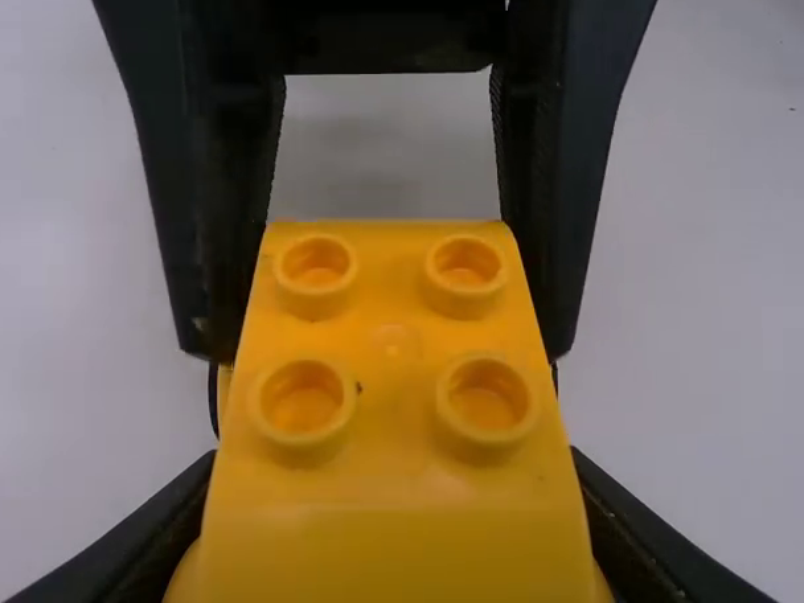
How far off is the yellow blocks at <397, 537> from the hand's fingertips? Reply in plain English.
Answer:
Something like 5.2 cm.
